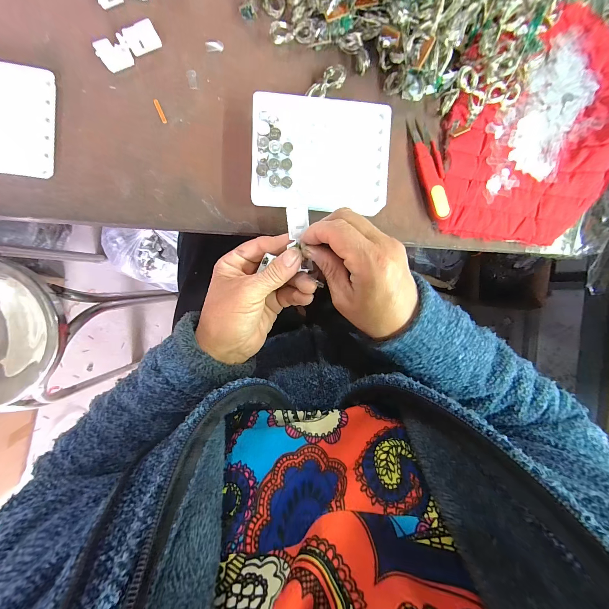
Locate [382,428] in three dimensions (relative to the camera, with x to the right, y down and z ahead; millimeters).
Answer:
(64, 101, 210)

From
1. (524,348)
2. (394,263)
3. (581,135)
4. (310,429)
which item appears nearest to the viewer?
(394,263)

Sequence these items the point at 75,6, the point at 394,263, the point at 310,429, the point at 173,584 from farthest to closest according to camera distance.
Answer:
the point at 75,6 → the point at 310,429 → the point at 394,263 → the point at 173,584

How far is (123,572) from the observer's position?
10.5 centimetres

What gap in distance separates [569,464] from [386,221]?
0.25 m

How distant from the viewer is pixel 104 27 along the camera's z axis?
23.5 centimetres

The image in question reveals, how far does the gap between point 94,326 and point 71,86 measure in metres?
0.88

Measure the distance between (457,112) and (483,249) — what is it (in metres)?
0.15

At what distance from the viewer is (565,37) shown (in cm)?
29.2

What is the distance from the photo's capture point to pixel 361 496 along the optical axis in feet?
0.53

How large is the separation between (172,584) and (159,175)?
0.30 m

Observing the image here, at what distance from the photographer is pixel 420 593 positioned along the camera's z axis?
13.1cm

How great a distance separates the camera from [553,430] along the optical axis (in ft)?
0.75

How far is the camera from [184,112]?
0.833 ft

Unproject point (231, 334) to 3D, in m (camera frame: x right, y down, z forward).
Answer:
(-0.059, 0.024, 0.207)

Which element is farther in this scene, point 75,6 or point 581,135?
point 581,135

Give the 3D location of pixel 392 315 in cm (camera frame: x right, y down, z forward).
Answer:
(6.6, 0.8, 19.2)

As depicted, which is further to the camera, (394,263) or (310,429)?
(310,429)

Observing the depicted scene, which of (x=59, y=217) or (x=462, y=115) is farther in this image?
(x=462, y=115)

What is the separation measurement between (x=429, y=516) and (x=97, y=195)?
1.212 ft

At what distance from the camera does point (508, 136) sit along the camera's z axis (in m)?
0.29

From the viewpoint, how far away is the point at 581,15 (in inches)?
11.63

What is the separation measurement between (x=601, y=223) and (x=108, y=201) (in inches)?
22.14
